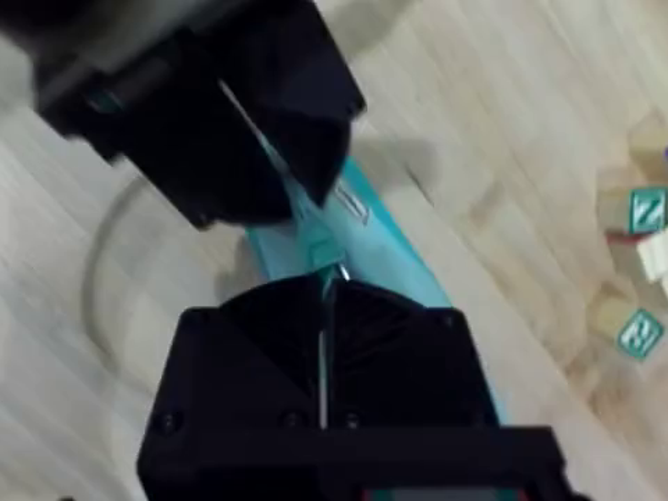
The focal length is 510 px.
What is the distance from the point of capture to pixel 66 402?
0.322 metres

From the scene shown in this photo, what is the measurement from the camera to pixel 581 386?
0.394m

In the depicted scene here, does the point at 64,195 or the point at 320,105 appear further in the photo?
the point at 64,195

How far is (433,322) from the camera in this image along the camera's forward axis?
6.47 inches

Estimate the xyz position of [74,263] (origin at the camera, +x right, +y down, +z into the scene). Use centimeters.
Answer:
(-15.9, 0.8, 30.7)

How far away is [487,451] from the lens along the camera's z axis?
0.107 metres

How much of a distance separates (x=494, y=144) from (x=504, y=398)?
0.186 m

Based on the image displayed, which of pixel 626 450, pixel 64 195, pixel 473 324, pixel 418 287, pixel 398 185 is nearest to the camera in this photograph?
pixel 418 287

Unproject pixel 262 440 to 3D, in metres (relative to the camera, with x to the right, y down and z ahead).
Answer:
(-0.016, 0.042, 0.112)

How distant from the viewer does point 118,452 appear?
1.098ft

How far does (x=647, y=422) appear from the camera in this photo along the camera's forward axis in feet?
1.353

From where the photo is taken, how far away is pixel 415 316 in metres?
0.167

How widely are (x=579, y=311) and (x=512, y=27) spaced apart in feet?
0.679

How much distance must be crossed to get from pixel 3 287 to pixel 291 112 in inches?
8.91

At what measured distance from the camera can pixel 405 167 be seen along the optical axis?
337 mm

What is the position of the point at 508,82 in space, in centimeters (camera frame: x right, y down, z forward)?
(11.6, -11.2, 34.2)

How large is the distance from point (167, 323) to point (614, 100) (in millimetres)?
339

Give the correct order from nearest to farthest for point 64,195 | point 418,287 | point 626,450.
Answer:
point 418,287 < point 64,195 < point 626,450

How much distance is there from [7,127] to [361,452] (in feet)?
0.943

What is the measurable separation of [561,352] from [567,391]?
33mm

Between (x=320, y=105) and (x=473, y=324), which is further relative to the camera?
(x=473, y=324)

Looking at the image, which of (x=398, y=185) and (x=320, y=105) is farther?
(x=398, y=185)

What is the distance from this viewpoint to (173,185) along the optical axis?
0.607 ft
